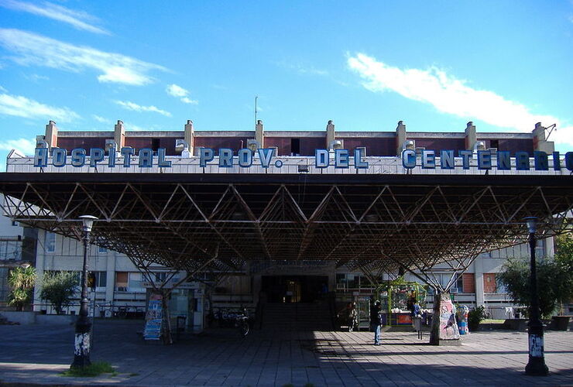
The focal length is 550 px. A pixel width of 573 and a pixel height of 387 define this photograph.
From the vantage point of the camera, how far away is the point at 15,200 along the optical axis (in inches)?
2141

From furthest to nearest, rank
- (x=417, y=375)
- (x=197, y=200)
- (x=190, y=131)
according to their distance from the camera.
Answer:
(x=190, y=131) > (x=197, y=200) > (x=417, y=375)

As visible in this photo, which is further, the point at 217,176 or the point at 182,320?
the point at 182,320

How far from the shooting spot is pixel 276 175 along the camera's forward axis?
20.2 metres

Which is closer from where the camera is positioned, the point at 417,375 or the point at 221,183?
the point at 417,375

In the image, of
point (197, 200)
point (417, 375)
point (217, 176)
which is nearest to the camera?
point (417, 375)

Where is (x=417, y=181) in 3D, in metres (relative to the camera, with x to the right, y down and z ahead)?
(4.84, -0.44, 20.28)

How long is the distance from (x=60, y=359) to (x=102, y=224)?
6368 millimetres

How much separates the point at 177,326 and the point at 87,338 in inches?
530

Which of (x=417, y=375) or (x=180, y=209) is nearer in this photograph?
(x=417, y=375)

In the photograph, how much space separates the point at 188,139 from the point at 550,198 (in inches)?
1530

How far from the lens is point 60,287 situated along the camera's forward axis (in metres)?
48.1

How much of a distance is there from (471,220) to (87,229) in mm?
18467

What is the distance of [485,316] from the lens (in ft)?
148

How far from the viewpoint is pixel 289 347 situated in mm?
26766

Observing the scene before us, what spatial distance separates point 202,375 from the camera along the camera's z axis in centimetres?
1723

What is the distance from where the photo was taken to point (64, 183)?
66.3ft

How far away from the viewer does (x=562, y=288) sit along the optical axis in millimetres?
39781

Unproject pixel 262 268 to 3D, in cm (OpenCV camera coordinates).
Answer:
(-223, 707, 5197)

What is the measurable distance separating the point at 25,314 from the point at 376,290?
29155 millimetres

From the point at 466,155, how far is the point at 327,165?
6.02 meters

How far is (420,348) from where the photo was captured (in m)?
26.0

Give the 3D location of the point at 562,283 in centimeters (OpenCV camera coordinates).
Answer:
(2002, 654, 3984)
